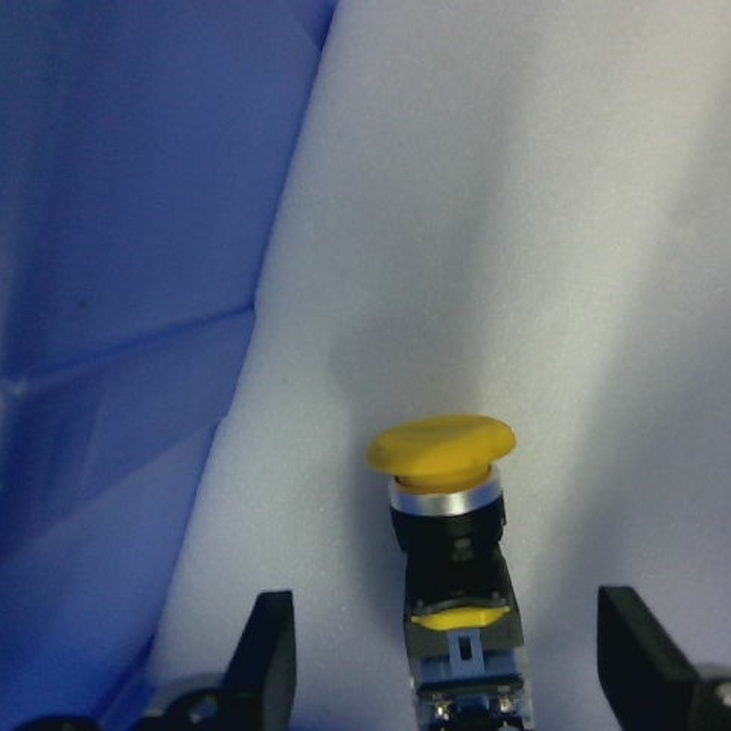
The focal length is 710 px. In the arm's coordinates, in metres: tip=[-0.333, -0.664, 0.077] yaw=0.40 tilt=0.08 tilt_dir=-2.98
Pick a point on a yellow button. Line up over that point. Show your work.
Yellow button: at (440, 453)
Where the gripper would land: (444, 594)
Gap right in the image ≈ 0.000 m
Gap up in the image ≈ 0.035 m
Image right, in the arm's axes = (cos(yaw), sin(yaw)) = (cos(0.40), sin(0.40)) = (0.921, 0.389)
Image up, in the arm's axes = (-sin(yaw), cos(yaw)) = (-0.389, 0.921)
Move = gap right × image right + gap up × image up = 0.000 × (0.921, 0.389) + 0.035 × (-0.389, 0.921) = (-0.014, 0.032) m
Goal = tip + move = (-0.333, -0.664) + (-0.014, 0.032) = (-0.347, -0.632) m
Distance to move = √((-0.014)² + 0.032²) = 0.035 m
Already lined up (within 0.02 m)? 0.035 ≥ 0.02, so no
